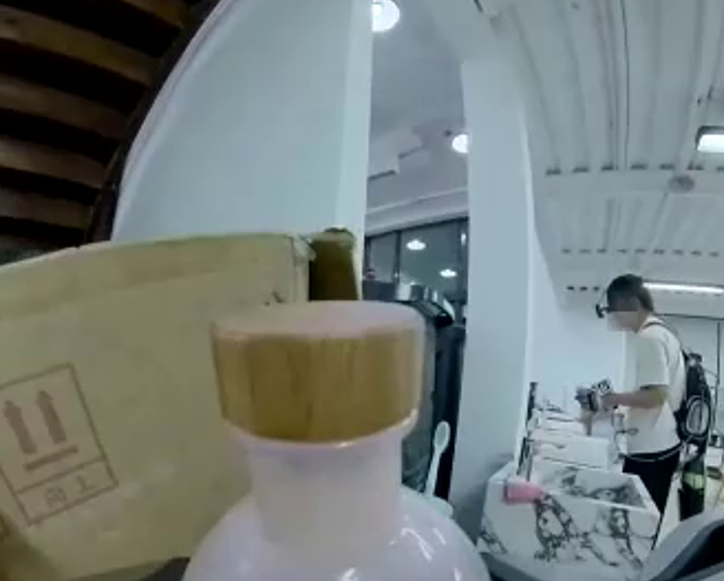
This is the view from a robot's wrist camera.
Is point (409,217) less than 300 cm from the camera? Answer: No
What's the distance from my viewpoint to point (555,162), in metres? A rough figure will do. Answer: Approximately 2.82 m
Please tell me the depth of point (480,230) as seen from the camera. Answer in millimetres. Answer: Approximately 1444 mm
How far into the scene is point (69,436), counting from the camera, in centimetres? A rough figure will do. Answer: Approximately 11 cm
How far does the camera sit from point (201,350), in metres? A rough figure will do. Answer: Approximately 0.17 m
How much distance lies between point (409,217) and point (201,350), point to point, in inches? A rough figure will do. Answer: Approximately 235 in
